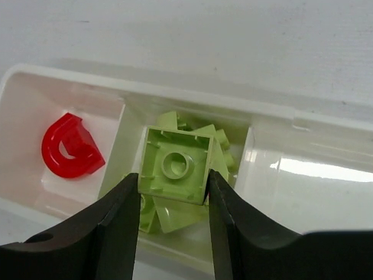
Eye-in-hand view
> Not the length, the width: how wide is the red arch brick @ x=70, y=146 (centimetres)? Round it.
4 cm
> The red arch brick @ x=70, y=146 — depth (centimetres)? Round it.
23 cm
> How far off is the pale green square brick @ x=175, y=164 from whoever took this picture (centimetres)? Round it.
14 cm
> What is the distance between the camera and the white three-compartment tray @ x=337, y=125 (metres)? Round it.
0.15 m
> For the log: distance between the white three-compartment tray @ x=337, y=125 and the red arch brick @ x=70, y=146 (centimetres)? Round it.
18 cm
